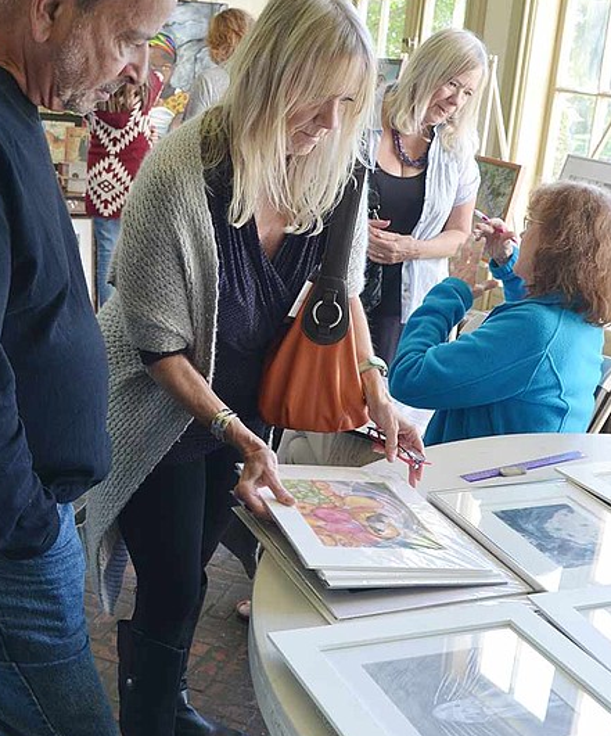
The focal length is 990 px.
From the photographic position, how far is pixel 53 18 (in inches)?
41.9

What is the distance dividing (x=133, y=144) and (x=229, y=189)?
8.53 ft

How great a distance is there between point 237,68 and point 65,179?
273 cm

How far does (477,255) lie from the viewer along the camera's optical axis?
2842 mm

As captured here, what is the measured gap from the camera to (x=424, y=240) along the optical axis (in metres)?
2.90

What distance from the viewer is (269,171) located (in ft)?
5.38

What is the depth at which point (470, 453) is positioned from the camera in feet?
5.98

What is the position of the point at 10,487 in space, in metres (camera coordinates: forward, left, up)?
(1.10, 0.33, -0.13)

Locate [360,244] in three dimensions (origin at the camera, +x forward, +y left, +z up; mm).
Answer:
(1852, -104, 231)

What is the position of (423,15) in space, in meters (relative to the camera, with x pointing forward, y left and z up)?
(5.82, -0.70, 2.08)

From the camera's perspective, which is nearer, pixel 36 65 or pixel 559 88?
pixel 36 65

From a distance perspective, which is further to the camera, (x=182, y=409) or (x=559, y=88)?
(x=559, y=88)

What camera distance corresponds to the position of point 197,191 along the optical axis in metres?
1.62

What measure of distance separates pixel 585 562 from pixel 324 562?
1.32ft

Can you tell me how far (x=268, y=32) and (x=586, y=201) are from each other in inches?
30.3

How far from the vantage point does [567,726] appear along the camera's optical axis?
39.8 inches

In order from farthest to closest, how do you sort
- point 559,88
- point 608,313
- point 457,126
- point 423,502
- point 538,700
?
point 559,88 → point 457,126 → point 608,313 → point 423,502 → point 538,700

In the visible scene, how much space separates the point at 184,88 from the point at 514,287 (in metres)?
4.61

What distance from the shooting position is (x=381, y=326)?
2.90m

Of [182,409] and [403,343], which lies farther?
[403,343]

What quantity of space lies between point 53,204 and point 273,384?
673 mm

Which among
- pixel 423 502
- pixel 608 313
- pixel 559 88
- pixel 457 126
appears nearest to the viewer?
pixel 423 502

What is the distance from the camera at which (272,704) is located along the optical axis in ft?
3.50
